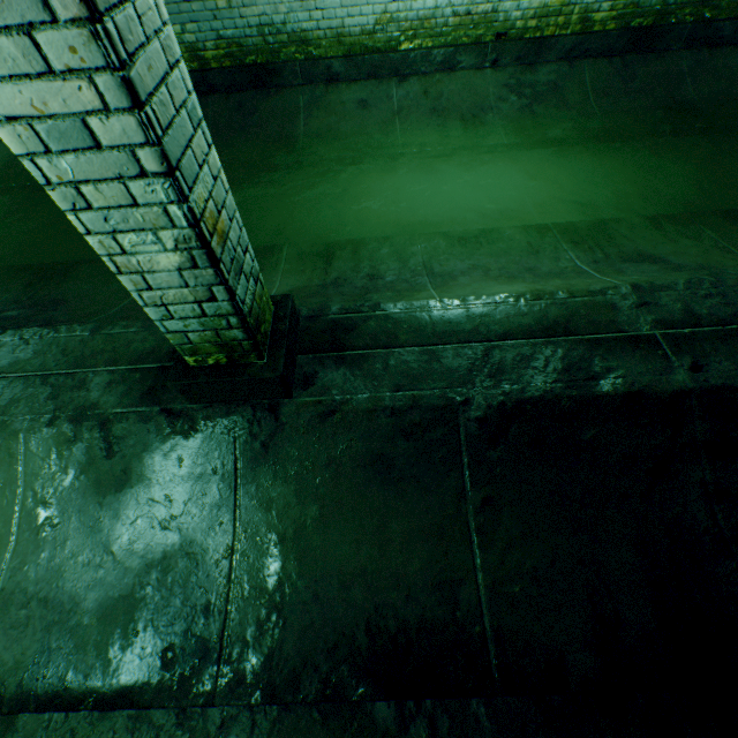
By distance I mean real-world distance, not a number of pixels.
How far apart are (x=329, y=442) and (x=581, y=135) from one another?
4.86 meters

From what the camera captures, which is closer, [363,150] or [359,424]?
[359,424]

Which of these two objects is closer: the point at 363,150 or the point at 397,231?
the point at 397,231

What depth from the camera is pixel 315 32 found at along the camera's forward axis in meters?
4.69

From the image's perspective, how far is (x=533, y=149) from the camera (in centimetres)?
453

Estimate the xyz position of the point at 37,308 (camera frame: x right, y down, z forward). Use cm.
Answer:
(-279, -51, 311)

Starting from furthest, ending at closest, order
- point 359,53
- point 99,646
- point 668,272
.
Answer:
1. point 359,53
2. point 668,272
3. point 99,646

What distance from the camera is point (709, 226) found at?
129 inches

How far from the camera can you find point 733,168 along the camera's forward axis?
4020mm

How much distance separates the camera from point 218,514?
2021 mm

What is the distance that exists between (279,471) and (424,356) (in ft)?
3.52

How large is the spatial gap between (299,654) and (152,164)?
6.85 feet

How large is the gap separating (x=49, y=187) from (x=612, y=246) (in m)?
3.75

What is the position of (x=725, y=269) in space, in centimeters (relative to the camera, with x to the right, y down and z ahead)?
(259, -72, 268)

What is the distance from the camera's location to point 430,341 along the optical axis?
231 cm

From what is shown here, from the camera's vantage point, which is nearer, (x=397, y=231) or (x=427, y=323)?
(x=427, y=323)

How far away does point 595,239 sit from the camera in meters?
3.28

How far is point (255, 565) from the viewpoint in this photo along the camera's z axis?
1921mm

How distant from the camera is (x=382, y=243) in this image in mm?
3467

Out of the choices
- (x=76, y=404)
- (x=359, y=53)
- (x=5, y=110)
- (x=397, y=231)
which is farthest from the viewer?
(x=359, y=53)

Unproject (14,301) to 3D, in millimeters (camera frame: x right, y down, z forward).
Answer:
(-3129, -595, 3256)

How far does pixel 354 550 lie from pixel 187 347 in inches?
53.6

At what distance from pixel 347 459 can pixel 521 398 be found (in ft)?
3.35
